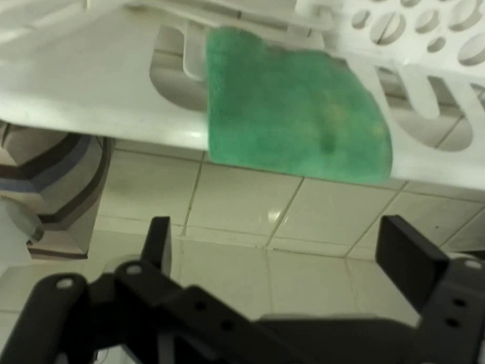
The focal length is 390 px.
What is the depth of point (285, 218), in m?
0.456
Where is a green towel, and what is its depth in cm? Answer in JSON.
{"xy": [297, 120], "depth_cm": 21.4}
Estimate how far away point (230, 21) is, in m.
0.262
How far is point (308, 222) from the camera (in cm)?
46.0
